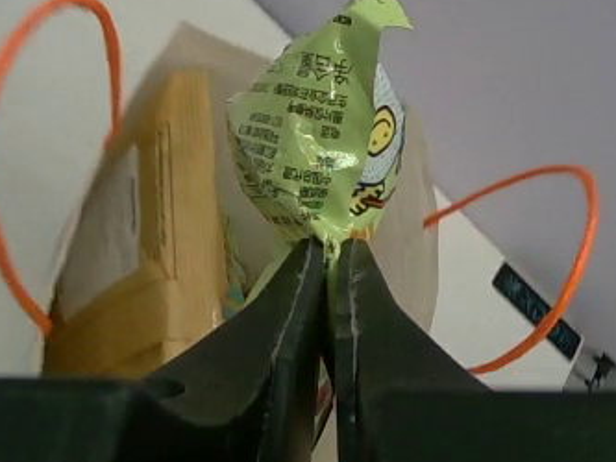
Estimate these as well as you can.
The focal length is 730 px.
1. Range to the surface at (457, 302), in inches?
25.6 inches.
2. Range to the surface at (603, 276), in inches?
25.5 inches.
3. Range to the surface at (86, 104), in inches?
22.2 inches.
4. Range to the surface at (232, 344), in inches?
3.6 inches.
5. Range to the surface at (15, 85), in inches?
21.5 inches.
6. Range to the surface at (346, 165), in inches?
5.4 inches.
